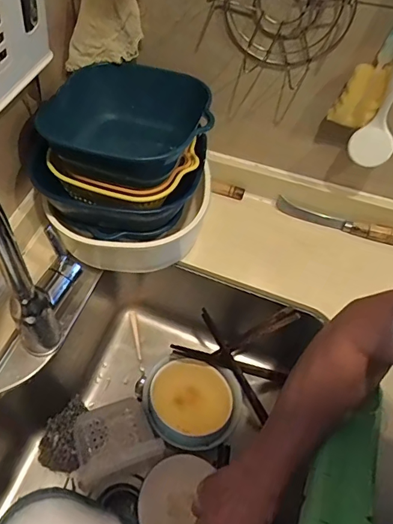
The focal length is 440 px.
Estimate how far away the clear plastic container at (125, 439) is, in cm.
61.6
